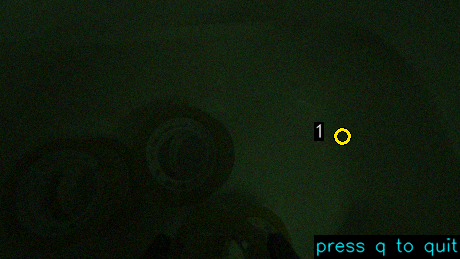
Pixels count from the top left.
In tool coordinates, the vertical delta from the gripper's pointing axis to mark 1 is 0.7 cm up.
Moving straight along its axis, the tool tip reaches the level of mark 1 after 7.8 cm.
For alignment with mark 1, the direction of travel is right.
